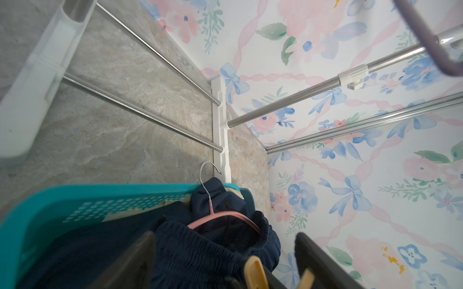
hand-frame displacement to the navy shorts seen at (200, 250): left 3cm, then down 9cm, then forward 5cm
